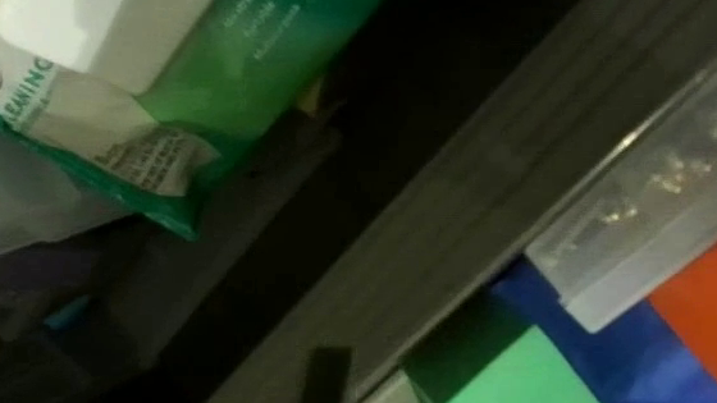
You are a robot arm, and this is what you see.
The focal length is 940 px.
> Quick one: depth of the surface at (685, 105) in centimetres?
17.0 cm
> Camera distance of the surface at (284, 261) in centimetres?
63.0 cm
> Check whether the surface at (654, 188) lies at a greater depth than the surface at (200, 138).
no
